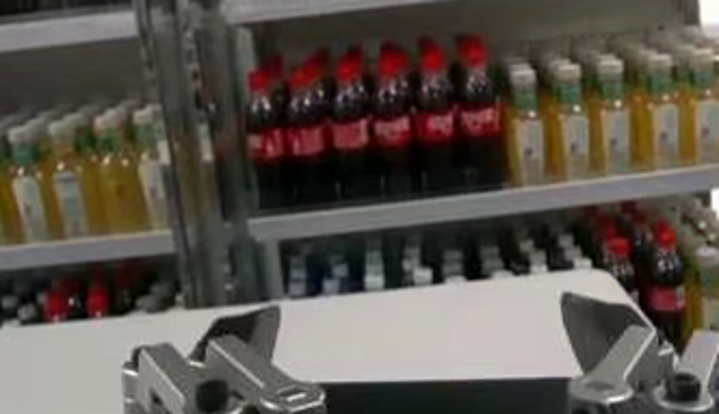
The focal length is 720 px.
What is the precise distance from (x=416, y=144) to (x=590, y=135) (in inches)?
11.26

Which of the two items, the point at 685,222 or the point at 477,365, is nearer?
the point at 477,365

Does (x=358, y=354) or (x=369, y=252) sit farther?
(x=369, y=252)

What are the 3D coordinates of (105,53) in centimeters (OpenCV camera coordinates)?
(-51.1, -31.2, 146.4)

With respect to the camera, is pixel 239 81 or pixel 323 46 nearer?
pixel 239 81

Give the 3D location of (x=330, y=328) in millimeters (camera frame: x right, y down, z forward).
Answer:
(-23, 101, 614)

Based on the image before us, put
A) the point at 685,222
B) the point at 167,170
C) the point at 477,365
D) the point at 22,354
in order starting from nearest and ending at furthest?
1. the point at 477,365
2. the point at 22,354
3. the point at 167,170
4. the point at 685,222

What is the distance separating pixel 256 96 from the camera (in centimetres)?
117.0

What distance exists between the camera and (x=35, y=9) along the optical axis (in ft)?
3.950

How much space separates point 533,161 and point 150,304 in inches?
28.15

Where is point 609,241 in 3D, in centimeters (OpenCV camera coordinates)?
(42.6, 5.8, 120.0)

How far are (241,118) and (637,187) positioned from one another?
675mm

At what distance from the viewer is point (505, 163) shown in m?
1.195

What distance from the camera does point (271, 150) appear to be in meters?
1.180

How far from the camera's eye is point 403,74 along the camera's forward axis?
1174mm

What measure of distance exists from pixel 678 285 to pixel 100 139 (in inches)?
38.95

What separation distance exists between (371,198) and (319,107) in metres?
0.173

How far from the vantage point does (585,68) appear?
3.863ft

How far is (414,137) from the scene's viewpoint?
3.882ft

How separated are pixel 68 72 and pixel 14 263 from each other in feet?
1.452

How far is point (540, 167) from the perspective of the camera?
1170mm

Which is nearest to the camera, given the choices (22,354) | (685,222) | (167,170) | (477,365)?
(477,365)

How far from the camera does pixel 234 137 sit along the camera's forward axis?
123.5 cm
